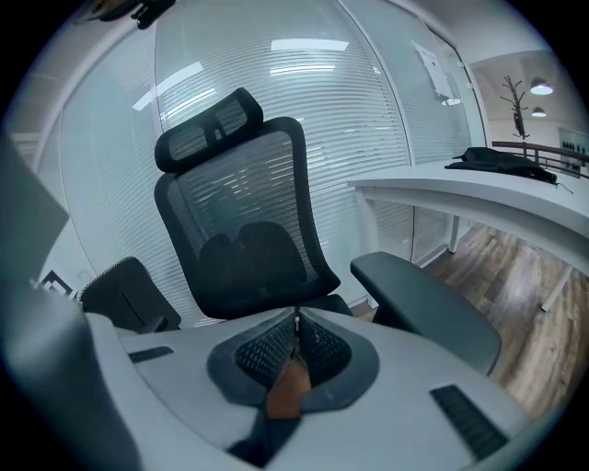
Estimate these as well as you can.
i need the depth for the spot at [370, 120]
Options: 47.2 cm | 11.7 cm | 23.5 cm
47.2 cm
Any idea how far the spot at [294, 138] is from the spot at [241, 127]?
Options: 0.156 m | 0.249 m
0.156 m
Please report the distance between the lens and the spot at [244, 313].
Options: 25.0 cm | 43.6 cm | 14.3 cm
43.6 cm
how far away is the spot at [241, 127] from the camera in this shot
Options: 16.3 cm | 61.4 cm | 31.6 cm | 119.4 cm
31.6 cm
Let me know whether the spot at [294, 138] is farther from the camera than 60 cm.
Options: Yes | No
No
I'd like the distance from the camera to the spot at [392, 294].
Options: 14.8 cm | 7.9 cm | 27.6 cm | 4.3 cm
14.8 cm
